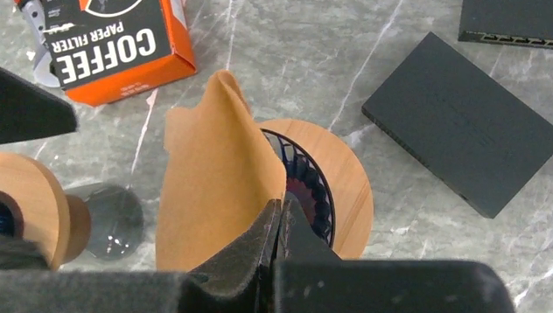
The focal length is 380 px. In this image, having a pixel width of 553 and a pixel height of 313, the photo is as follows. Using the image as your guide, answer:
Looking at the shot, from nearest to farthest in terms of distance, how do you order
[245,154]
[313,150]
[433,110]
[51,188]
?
[245,154] < [313,150] < [51,188] < [433,110]

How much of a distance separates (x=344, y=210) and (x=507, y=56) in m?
0.261

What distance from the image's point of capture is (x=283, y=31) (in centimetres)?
41.9

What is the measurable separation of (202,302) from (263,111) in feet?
1.242

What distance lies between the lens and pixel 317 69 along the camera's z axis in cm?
40.6

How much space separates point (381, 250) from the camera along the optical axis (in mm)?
370

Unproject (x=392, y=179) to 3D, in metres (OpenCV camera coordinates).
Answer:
(0.117, 0.023, 0.376)

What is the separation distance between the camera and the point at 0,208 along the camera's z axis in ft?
0.985

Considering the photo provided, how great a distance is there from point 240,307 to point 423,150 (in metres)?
0.333

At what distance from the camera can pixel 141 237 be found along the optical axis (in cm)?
42.7

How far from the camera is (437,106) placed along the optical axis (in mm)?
350

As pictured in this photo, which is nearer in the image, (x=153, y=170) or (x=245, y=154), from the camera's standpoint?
(x=245, y=154)

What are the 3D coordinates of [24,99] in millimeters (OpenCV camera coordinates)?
(-106, -24, 166)

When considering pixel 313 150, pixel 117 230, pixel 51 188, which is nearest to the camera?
pixel 313 150

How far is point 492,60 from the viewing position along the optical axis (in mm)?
367

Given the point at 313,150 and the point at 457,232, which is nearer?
the point at 313,150

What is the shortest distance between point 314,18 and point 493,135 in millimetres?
219

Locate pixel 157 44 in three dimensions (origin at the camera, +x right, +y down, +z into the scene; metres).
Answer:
(-0.119, -0.113, 0.389)

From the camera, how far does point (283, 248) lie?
93mm

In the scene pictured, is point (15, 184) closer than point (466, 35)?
Yes

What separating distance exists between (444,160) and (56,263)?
332 mm

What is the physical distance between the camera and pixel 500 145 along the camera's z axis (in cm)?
33.4

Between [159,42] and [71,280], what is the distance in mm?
389
